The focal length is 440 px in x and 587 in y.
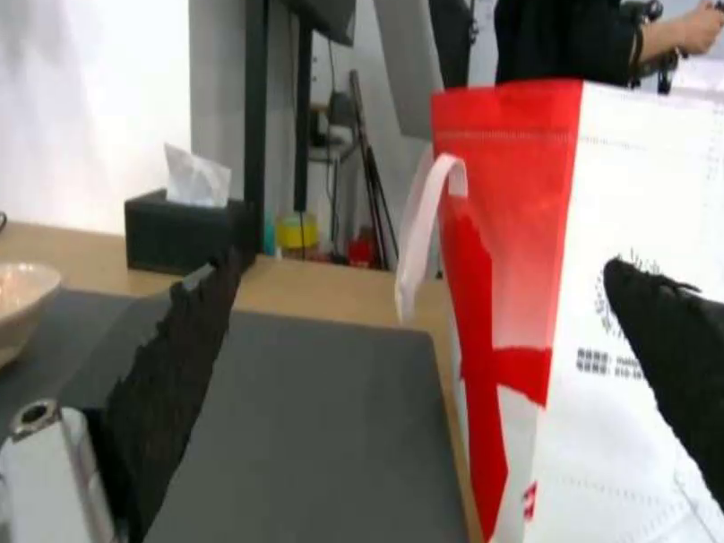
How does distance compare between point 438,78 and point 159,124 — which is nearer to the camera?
point 159,124

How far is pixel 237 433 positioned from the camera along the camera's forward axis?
471mm

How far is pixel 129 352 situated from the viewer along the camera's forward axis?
0.08 metres

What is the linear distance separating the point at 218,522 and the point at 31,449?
1.150 ft

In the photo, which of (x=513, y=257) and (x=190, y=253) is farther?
(x=190, y=253)

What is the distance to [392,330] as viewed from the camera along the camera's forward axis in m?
0.69

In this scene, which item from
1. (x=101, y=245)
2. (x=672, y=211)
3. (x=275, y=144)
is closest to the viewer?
(x=672, y=211)

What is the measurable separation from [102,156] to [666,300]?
1061 millimetres

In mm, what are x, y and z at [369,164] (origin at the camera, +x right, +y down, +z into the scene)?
(54, -540, 2930)

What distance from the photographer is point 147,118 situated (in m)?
0.92

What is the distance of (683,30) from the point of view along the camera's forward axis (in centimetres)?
102.4

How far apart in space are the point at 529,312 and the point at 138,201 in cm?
72.0

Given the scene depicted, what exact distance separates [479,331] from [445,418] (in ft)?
0.70

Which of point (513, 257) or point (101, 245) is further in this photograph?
point (101, 245)

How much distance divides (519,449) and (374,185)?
2.72m

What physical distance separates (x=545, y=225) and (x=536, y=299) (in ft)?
0.12

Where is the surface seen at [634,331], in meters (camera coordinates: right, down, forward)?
(0.069, 0.011, 0.106)

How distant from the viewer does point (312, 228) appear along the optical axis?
119.1 cm

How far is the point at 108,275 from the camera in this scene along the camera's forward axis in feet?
2.56

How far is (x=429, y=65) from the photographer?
69.07 inches

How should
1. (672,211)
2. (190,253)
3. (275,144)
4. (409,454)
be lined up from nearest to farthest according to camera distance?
(672,211), (409,454), (190,253), (275,144)

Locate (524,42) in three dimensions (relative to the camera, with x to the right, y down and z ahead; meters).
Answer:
(0.434, -0.458, 1.130)

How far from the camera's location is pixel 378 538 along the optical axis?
0.38 metres
